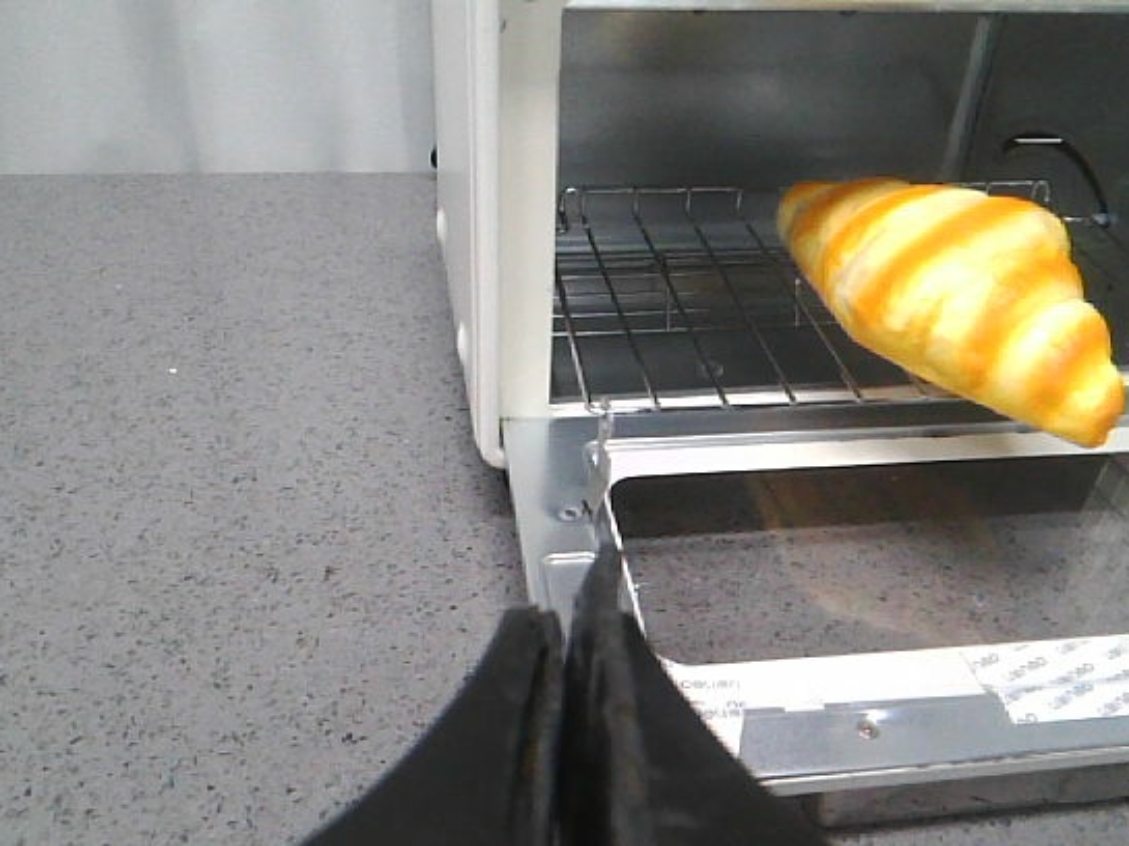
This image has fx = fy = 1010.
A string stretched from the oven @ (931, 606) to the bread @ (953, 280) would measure 4 in.
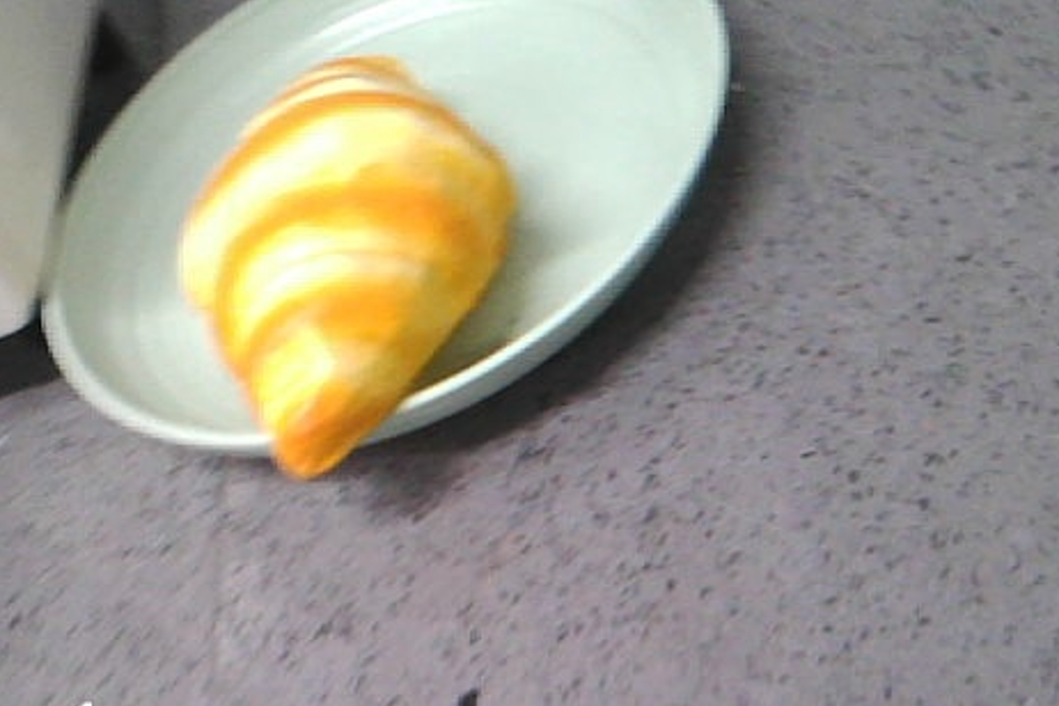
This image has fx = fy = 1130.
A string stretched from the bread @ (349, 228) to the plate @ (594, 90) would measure 4 in.
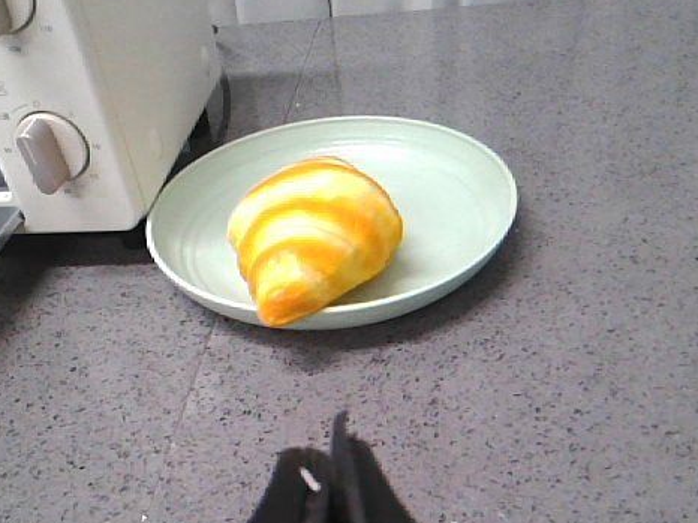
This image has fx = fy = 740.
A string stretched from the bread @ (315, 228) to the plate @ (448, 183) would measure 5 in.
